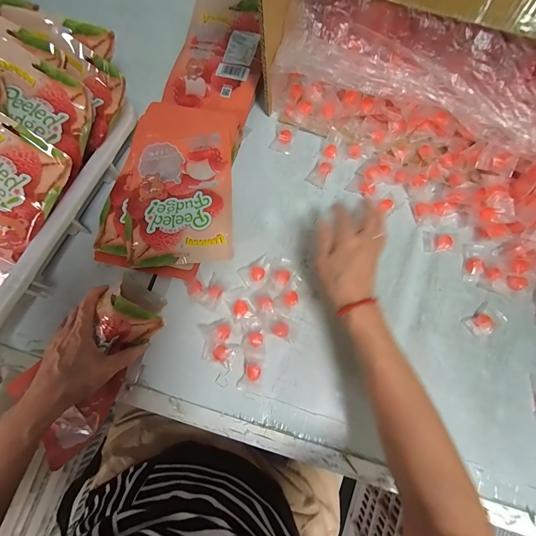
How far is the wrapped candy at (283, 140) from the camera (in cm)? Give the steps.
Opposite edges: (288, 124), (279, 151)
Real size ≈ 4.8 cm
Apparent size = sqrt((288 - 279)^2 + (151 - 124)^2) = 28 px
Focal length ≈ 280 px
Depth = focal length * real size / apparent size = 280 * 4.8 / 28 = 48.0 cm
